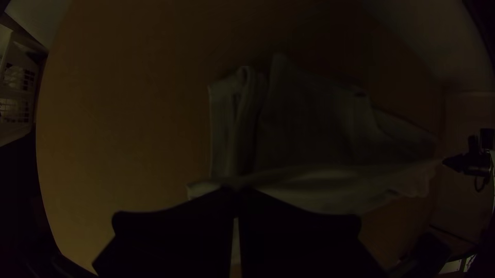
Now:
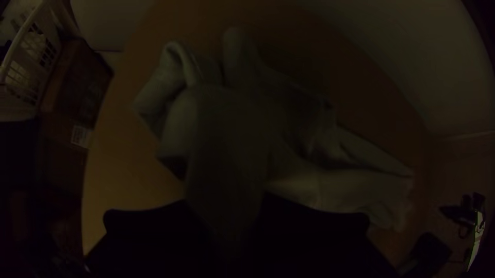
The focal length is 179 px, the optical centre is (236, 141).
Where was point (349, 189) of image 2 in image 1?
[221, 169]
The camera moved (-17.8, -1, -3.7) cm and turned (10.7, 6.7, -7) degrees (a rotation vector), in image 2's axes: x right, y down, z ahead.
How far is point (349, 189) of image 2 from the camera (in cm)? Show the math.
In image 1: (221, 169)
Lens distortion: too large to triangulate
Depth ≈ 18.4 cm
